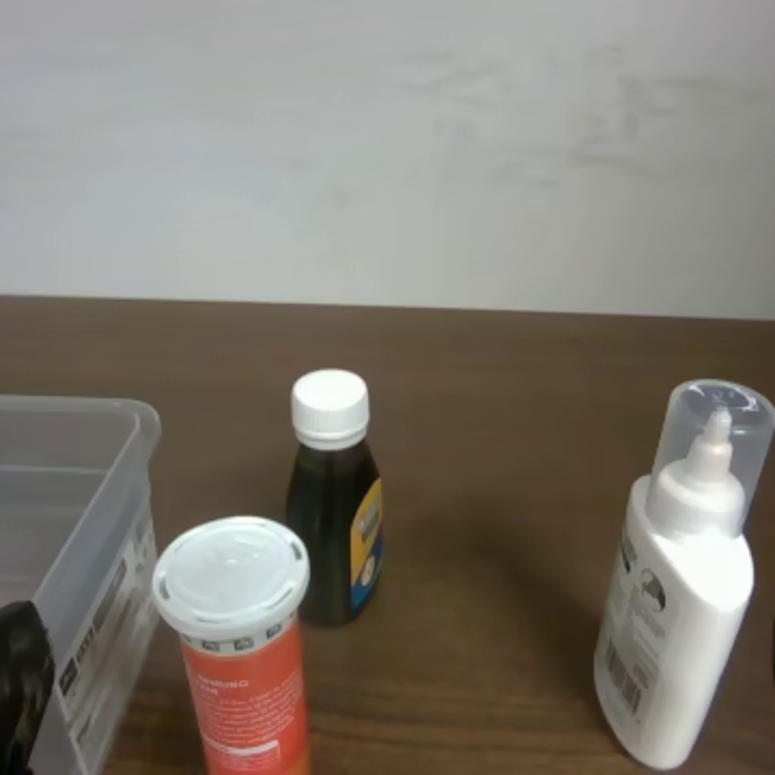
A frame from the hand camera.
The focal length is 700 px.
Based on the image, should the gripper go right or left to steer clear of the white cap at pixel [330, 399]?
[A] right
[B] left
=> [A] right
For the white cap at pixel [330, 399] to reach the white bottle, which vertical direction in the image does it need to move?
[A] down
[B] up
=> [A] down
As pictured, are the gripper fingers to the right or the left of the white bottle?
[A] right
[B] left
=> [B] left
